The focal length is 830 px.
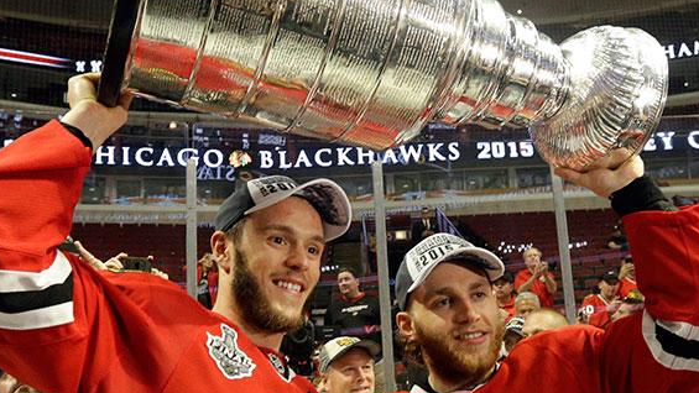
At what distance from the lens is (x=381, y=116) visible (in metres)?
1.28

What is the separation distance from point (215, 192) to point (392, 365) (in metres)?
1.47

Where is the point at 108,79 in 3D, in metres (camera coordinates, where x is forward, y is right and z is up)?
(1.25, -0.36, 0.17)

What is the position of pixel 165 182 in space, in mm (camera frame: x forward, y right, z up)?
(4927, -1095, 80)

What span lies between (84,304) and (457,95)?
2.26ft

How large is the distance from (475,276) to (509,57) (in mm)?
791

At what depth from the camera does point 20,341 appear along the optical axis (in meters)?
1.24

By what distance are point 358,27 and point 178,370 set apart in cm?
65

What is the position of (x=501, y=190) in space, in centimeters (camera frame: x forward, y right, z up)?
(544, 100, 3)

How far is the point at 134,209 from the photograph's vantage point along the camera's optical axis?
495 cm

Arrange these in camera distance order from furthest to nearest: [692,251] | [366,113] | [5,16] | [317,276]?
[5,16] → [317,276] → [692,251] → [366,113]

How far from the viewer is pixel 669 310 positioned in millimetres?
1547

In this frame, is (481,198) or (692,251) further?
(481,198)

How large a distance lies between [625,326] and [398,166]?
3554 millimetres

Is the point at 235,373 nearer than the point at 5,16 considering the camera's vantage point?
Yes

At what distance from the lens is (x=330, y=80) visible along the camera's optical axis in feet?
4.04

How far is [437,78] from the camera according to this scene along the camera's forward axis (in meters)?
1.27

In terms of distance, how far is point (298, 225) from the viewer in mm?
1775

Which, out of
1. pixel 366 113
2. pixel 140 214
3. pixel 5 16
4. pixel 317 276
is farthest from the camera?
pixel 5 16

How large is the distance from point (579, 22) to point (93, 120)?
16381 millimetres

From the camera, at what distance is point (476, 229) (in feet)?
15.0

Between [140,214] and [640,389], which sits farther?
[140,214]

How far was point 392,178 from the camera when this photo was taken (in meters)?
5.20
